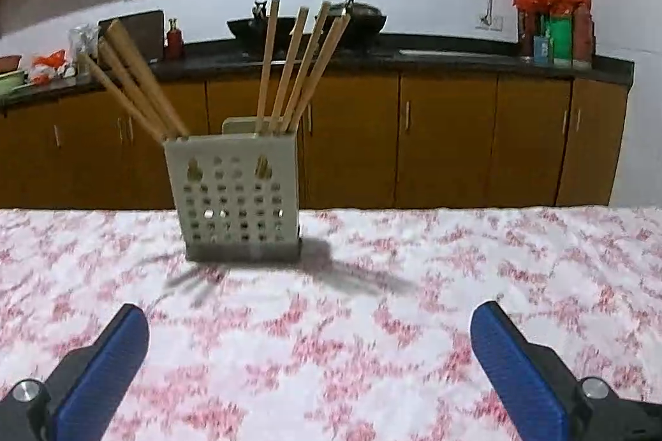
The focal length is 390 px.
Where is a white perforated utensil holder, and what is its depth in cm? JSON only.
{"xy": [233, 185], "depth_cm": 38.6}
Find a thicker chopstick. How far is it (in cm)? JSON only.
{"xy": [116, 32], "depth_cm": 28.5}
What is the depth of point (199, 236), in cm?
41.6
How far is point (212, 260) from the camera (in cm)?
42.8
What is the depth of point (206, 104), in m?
1.51
